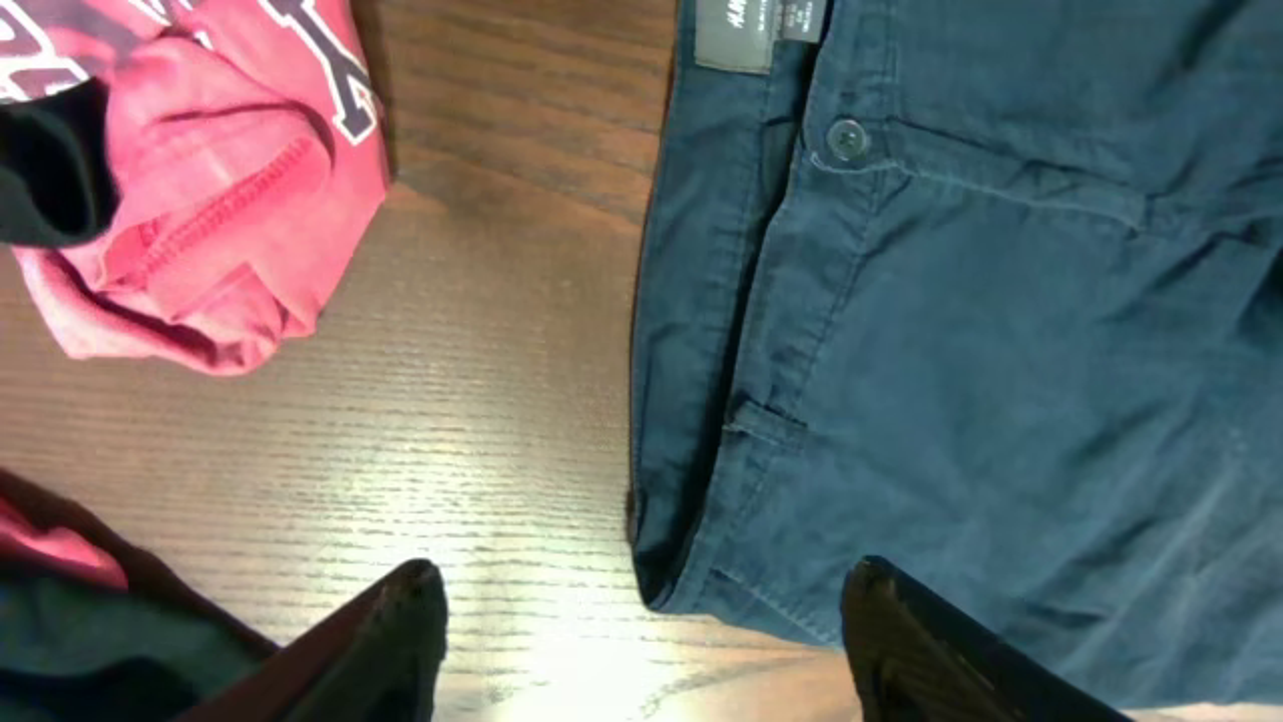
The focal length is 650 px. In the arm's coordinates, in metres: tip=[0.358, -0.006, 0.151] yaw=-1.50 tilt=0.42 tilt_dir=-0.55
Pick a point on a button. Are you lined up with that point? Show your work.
Button: pixel (848, 139)
Where the gripper would land: (539, 398)
Error right in the picture: about 0.114 m
Error up in the picture: about 0.099 m
Picture right, in the arm's axes = (cos(yaw), sin(yaw)) = (cos(-1.50), sin(-1.50)) = (0.071, -0.997)
Picture up, in the arm's axes = (-sin(yaw), cos(yaw)) = (0.997, 0.071)
Move = error right * picture right + error up * picture up = 0.114 * (0.071, -0.997) + 0.099 * (0.997, 0.071) = (0.107, -0.107) m
Target = tip + move = (0.358, -0.006) + (0.107, -0.107) = (0.465, -0.113) m
Distance to move = sqrt(0.107^2 + (-0.107)^2) = 0.151 m
Lined up (within 0.02 m)? 0.151 >= 0.02, so no
